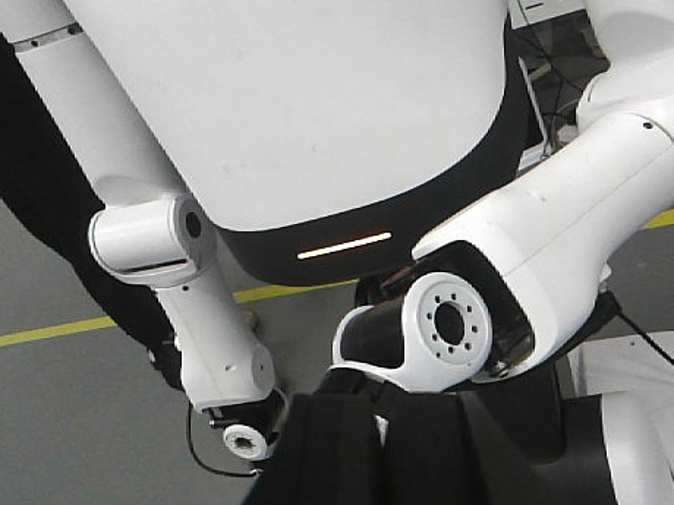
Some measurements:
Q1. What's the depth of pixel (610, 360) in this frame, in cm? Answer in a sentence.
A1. Measured from the camera, pixel (610, 360) is 99.9 cm away.

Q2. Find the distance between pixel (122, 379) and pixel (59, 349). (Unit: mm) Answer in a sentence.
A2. A string stretched from pixel (122, 379) to pixel (59, 349) would measure 477 mm.

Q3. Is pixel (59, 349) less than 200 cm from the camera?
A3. no

